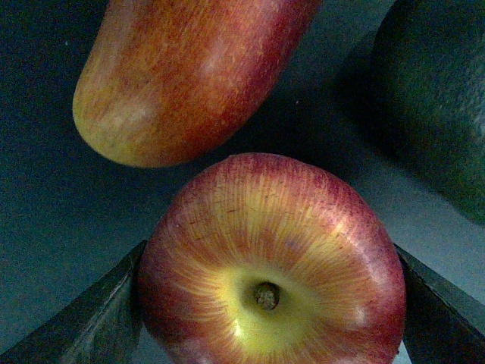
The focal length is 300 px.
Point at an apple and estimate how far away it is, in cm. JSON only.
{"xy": [269, 250], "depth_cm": 7.0}
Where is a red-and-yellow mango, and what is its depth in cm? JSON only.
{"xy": [189, 75], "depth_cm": 8.2}
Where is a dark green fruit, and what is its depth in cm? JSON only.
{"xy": [444, 99], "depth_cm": 7.8}
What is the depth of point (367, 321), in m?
0.068
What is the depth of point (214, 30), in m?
0.078
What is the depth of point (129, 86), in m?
0.087
